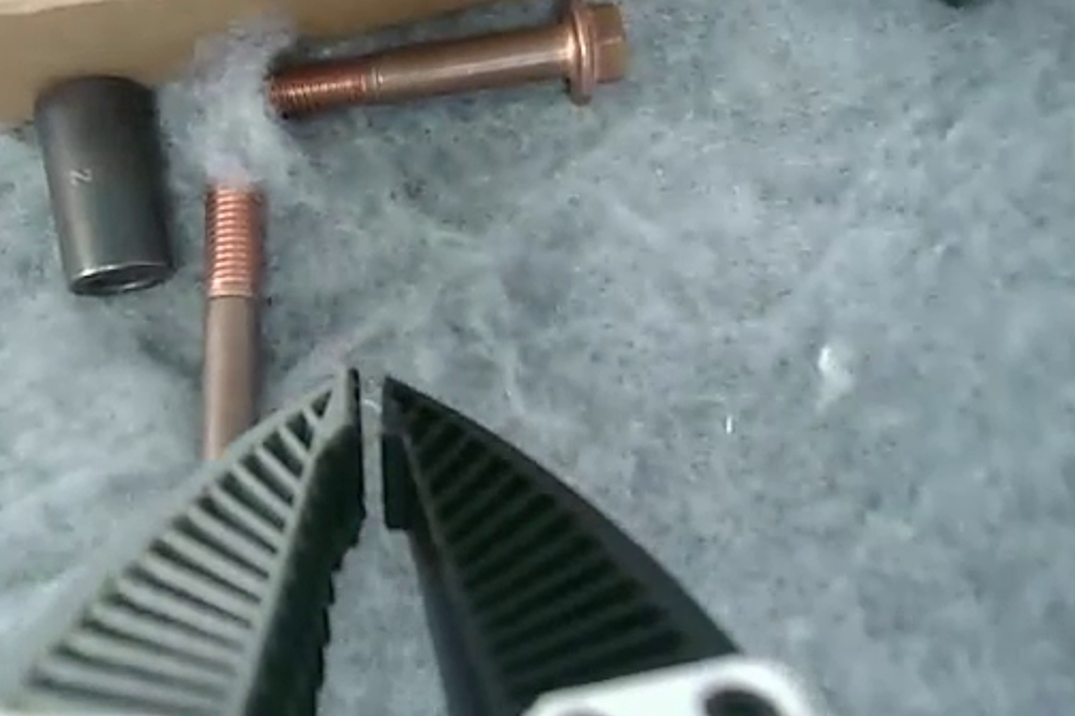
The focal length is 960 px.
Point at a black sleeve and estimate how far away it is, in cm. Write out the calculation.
Position in the image: (105, 182)
Endpoints: (90, 77), (121, 291)
Size in the image = sqrt((121 - 90)^2 + (291 - 77)^2) = 216 px
Actual size ≈ 3.8 cm
Distance from the camera = focal length * actual size / size in the image = 960 * 3.8 / 216 = 16.9 cm
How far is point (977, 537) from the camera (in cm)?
17.1
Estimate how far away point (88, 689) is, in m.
0.081
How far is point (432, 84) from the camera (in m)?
0.176
